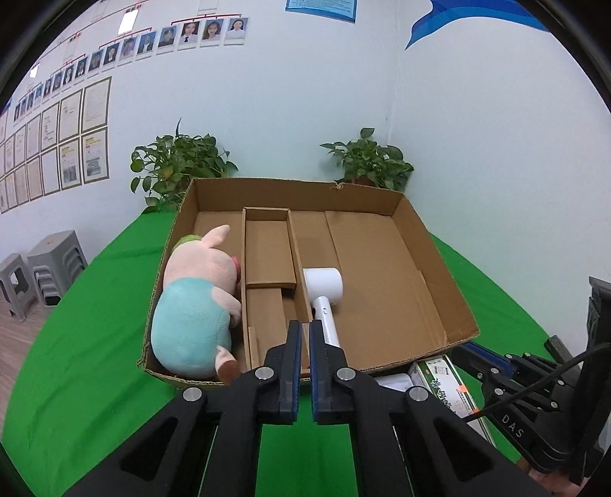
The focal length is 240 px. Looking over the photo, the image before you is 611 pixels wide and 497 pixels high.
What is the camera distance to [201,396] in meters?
0.061

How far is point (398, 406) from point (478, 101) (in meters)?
0.966

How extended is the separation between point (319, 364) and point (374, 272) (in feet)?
1.160

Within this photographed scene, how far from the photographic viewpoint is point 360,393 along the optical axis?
0.066 metres

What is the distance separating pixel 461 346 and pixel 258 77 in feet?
4.347

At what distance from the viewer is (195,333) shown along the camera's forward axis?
0.209m

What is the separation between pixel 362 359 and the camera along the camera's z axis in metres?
0.311

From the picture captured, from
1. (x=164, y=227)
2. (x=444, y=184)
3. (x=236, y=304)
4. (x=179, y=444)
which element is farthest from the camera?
(x=444, y=184)

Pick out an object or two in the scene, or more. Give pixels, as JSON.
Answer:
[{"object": "wood-look floor", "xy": [9, 328]}, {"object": "blue poster", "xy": [320, 6]}]

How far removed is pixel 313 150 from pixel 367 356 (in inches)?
45.01

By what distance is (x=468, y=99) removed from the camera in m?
0.561

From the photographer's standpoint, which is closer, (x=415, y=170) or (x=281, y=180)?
(x=281, y=180)

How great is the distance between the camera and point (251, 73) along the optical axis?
2.932 feet

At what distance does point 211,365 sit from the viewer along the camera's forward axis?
21.2cm

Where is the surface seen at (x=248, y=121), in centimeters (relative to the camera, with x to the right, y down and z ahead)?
(-30.6, -73.5, 103.7)

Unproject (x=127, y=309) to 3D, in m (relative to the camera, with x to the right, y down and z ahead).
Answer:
(-0.342, 0.088, 0.347)

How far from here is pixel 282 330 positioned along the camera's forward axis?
0.948ft

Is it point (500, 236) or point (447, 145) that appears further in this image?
point (447, 145)
